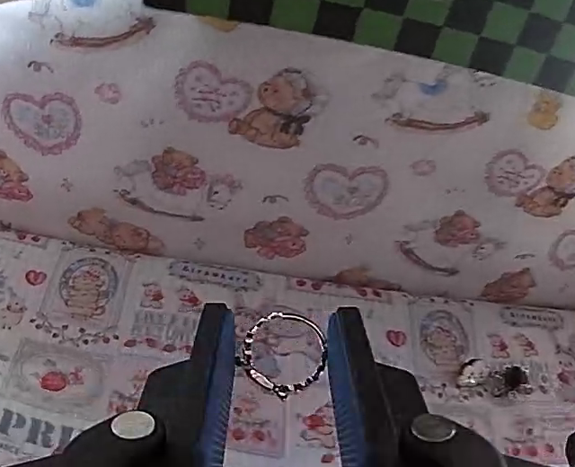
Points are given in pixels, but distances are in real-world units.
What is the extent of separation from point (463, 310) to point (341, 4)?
0.599 feet

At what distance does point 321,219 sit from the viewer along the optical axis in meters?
0.245

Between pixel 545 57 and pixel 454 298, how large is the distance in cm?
15.8

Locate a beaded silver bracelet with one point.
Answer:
(285, 354)

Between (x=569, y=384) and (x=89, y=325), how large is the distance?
9.42 inches

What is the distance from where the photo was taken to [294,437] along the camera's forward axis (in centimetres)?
21.3

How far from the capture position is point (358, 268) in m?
0.272

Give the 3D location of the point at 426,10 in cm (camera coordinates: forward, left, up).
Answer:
(15.2, -4.2, 6.6)

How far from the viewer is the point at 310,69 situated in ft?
0.625

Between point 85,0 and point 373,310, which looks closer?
point 85,0

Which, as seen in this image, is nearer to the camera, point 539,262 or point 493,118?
point 493,118

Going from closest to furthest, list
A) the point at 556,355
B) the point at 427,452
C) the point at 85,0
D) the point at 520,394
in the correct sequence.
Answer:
1. the point at 427,452
2. the point at 85,0
3. the point at 520,394
4. the point at 556,355

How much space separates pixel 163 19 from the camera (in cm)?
17.8

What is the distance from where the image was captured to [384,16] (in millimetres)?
154

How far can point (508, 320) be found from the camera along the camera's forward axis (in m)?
0.278

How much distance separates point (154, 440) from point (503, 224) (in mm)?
210

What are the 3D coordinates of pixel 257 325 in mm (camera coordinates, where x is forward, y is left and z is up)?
(248, 13, -42)

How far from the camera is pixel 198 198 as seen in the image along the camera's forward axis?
0.775 feet
